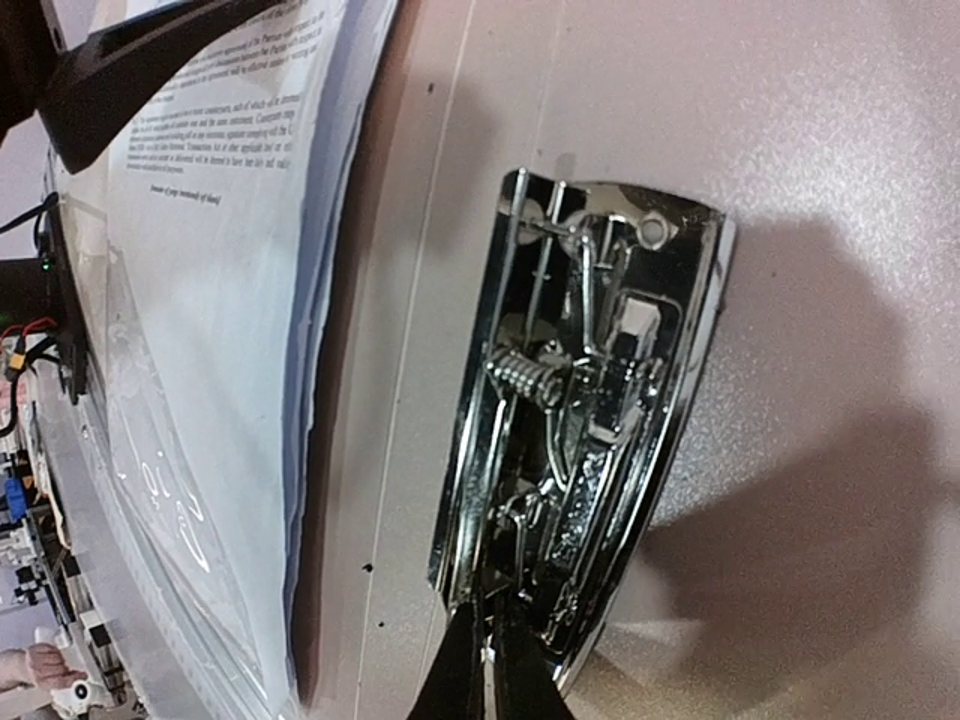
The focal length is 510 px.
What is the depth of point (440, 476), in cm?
10.1
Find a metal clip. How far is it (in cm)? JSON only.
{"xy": [605, 281], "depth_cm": 7.5}
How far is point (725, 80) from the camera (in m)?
0.062
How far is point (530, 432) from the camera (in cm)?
8.4
